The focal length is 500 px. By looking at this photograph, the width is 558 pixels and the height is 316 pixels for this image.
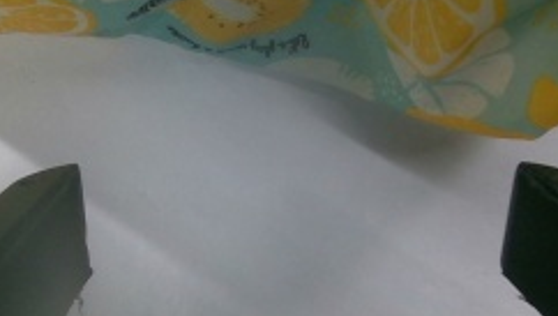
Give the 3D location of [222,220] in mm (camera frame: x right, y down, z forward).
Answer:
(-21, 23, 187)

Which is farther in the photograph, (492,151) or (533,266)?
(492,151)

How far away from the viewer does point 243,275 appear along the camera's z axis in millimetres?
185

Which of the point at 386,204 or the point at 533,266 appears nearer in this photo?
the point at 533,266

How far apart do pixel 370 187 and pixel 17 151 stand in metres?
0.136

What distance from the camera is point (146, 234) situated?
18.7 cm

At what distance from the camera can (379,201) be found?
186 mm

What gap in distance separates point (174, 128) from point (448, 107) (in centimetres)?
9.8

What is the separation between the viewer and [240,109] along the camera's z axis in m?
0.190

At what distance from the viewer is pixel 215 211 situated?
18.7cm

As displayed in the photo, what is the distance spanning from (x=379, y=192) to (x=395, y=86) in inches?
1.80

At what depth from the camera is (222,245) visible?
186 mm

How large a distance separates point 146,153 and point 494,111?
0.120 metres

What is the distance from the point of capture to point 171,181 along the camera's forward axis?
0.188 m

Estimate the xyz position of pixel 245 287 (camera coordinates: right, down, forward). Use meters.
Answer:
(-0.013, 0.048, 0.185)

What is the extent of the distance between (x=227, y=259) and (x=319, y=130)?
5.9 centimetres

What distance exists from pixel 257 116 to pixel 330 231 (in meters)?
0.051

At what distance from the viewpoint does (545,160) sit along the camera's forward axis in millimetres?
186

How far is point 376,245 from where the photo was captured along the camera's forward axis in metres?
0.185

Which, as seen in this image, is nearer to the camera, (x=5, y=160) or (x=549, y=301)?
(x=549, y=301)

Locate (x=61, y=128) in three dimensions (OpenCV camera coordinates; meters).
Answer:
(-0.085, -0.012, 0.190)
